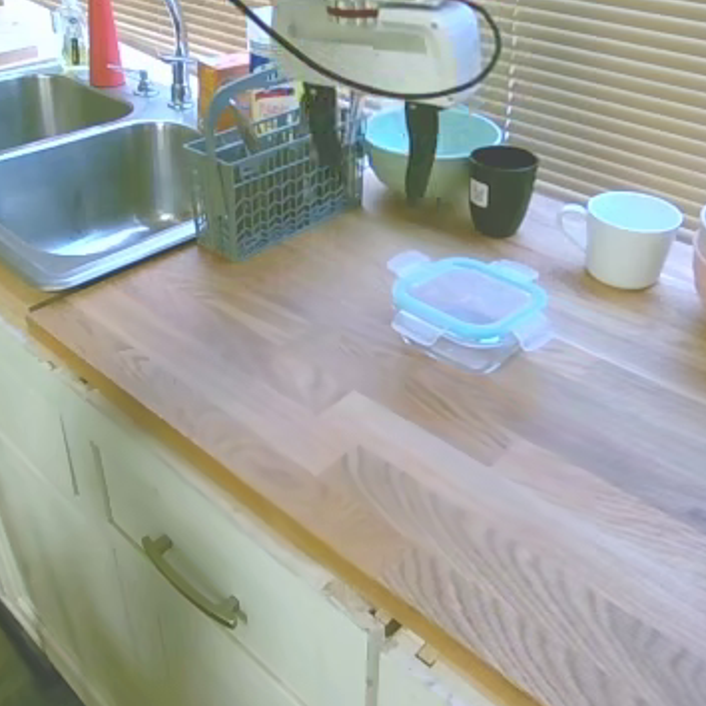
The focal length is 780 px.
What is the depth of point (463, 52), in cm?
57.5
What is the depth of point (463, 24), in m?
0.572
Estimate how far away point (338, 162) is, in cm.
71.6
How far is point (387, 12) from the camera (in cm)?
58.6
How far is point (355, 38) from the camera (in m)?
0.634
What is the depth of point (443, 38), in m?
0.569
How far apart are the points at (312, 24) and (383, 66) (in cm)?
8.2
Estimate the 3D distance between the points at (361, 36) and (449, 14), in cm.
8.9
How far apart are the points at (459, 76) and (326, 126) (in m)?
0.161
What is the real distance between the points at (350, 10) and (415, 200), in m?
0.167
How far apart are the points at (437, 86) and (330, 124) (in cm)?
13.2
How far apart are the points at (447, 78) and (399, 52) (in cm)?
4.7
